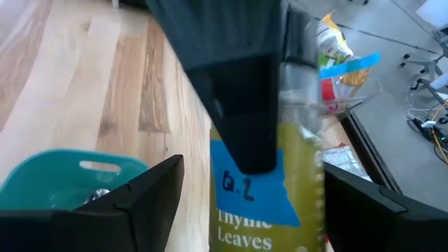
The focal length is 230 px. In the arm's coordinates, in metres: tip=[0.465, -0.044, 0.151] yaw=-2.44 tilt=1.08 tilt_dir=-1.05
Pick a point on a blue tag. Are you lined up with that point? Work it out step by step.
Blue tag: pixel (241, 183)
Going straight down, the gripper lands at: (245, 165)
Gap right in the picture ≈ -0.014 m
Gap up in the picture ≈ -0.024 m
Picture right, in the arm's axes = (cos(yaw), sin(yaw)) = (cos(-2.44), sin(-2.44)) = (-0.764, -0.645)
Picture up, in the arm's axes = (-sin(yaw), cos(yaw)) = (0.645, -0.764)
Move = gap right × picture right + gap up × picture up = -0.014 × (-0.764, -0.645) + (-0.024) × (0.645, -0.764) = (-0.005, 0.027) m
New position = tip + move = (0.465, -0.044) + (-0.005, 0.027) = (0.460, -0.017) m
Length of the move = √((-0.005)² + 0.027²) = 0.027 m
Lined up (within 0.02 m)? 0.027 ≥ 0.02, so no
